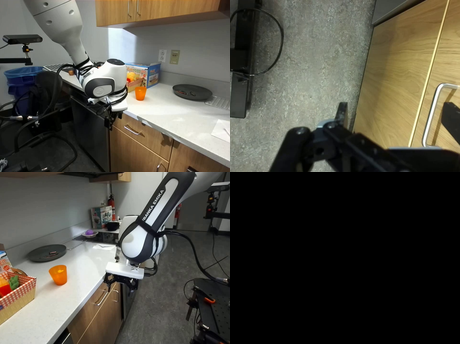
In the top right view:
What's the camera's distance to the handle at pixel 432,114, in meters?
0.268 m.
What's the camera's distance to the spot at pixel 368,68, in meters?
0.821 m.
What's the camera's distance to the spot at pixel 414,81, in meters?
0.379 m.
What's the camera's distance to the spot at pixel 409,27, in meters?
0.458 m.
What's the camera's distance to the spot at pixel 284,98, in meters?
0.996 m.
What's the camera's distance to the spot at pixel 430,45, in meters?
0.342 m.
